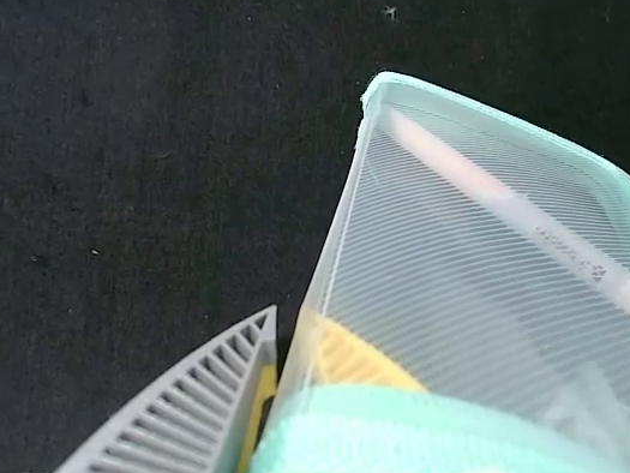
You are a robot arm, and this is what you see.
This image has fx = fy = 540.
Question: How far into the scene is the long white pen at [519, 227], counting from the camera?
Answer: 19.3 cm

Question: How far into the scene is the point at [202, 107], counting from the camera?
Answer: 21.3 cm

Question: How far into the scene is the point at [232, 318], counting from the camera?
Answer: 21.6 cm

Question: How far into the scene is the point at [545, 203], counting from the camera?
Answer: 19.6 cm

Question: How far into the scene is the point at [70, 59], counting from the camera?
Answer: 21.4 cm

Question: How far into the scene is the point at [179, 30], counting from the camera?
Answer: 21.3 cm

